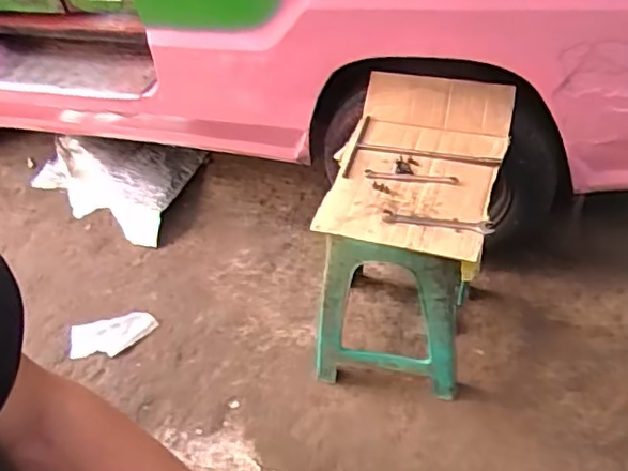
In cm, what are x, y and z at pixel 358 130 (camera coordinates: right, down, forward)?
(9.3, -21.9, 131.8)

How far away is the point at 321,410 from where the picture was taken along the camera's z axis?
1420 millimetres

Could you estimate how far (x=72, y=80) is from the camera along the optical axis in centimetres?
166.2

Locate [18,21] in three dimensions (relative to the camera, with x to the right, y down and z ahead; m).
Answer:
(-0.788, -0.569, 1.711)

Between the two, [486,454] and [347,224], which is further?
[486,454]

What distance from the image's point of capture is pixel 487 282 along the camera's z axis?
1589mm

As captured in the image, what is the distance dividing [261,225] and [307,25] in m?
0.702

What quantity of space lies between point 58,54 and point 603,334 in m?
1.569

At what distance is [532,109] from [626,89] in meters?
0.184

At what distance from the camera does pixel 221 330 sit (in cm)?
158.4

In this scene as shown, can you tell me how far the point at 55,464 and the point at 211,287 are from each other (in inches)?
49.48

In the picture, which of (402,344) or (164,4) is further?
(402,344)

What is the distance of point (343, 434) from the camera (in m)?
1.387

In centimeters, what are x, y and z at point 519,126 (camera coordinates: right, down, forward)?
(42.3, -22.3, 129.7)

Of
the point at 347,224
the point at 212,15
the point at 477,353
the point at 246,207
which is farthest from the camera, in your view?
the point at 246,207

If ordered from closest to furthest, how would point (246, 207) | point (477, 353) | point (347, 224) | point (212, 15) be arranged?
point (347, 224) → point (212, 15) → point (477, 353) → point (246, 207)

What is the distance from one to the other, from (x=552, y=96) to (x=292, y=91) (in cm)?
53.9

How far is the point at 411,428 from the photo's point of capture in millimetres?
1382

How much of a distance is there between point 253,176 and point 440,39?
35.52 inches

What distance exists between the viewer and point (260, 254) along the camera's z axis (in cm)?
173.2

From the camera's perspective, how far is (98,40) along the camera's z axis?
5.380 ft

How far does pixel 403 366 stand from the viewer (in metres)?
1.351
